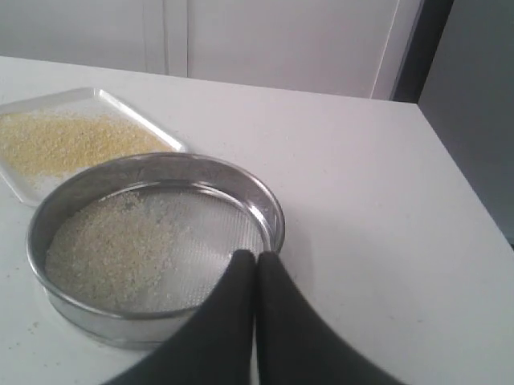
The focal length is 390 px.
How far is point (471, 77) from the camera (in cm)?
70.8
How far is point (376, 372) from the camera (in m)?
0.061
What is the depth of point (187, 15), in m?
0.939
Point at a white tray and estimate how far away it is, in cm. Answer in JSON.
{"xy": [86, 102], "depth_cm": 59.5}
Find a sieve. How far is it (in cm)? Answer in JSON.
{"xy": [222, 212], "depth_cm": 42.7}
